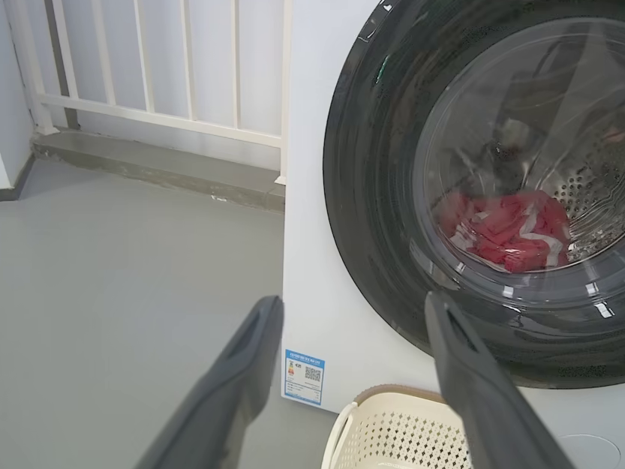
Q: Range to the point at [300, 156]? Report lengths in metres. Answer in a sentence.
A: The range from the camera to the point at [300, 156] is 0.413 meters.
Q: What's the depth of the point at [28, 142] in this frame? Report lengths in metres. Answer in a sentence.
A: The z-distance from the camera to the point at [28, 142] is 1.350 meters.
Q: Where in the image do you see the red clothes, and how far from the camera (in metres)?
A: [509, 229], 0.462 meters
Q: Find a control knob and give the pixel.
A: I can't tell, because I don't see any control knob.
Q: Does this frame include the shut washing machine door? Answer yes or no.
A: Yes
